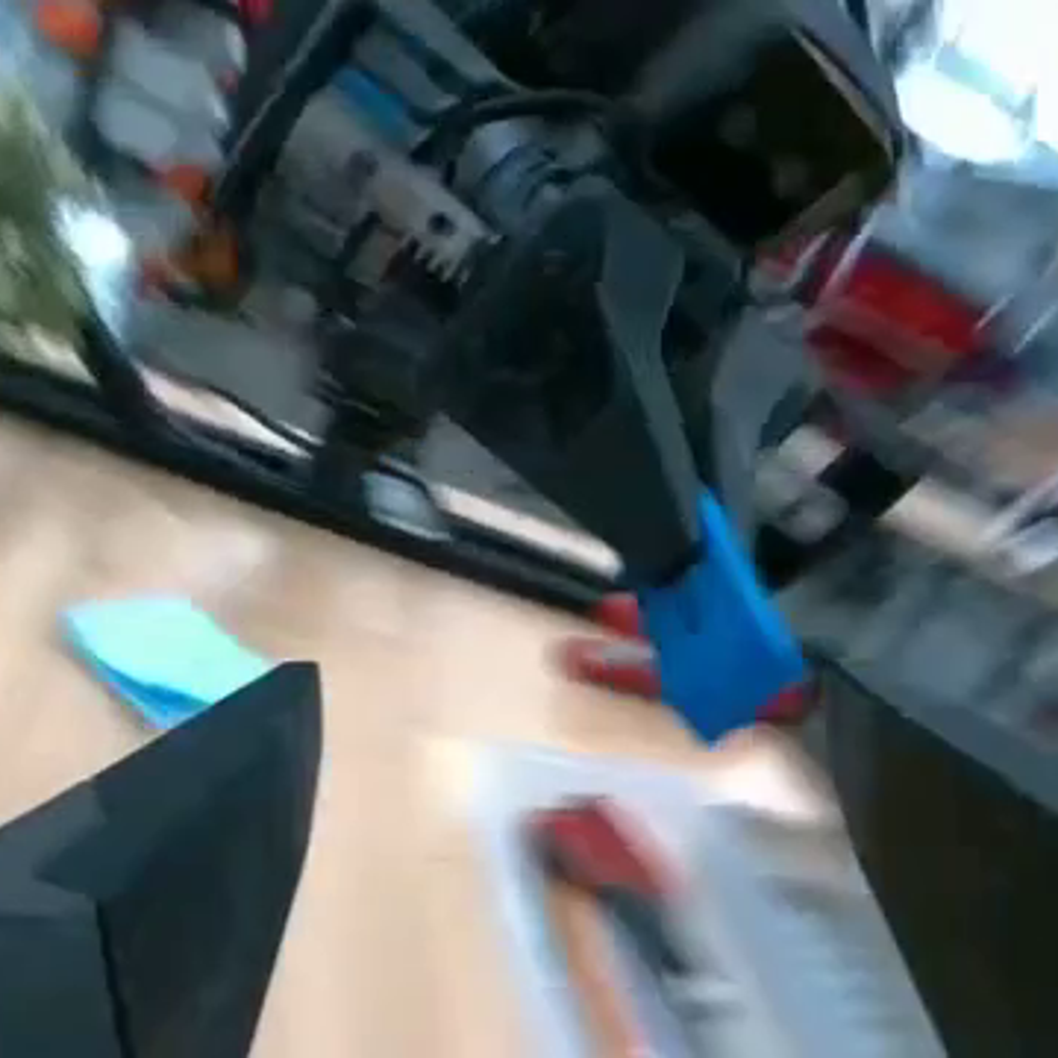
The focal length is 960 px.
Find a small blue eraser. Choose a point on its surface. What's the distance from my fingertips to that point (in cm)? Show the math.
Where the fingertips would meet: pixel (569, 697), depth ≈ 10.9 cm
Small blue eraser: pixel (730, 662), depth ≈ 14.3 cm
Ahead = object depth − fingertip depth = 14.3 − 10.9 = 3.4 cm
Right of the fingertips ≈ 2.7 cm
Down from the fingertips ≈ 0.1 cm
Total distance = √(ahead² + right² + down²) = √(3.4² + 2.7² + 0.1²) = 4.3 cm
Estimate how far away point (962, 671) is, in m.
3.375
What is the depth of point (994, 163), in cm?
377.4
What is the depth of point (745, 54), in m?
0.199
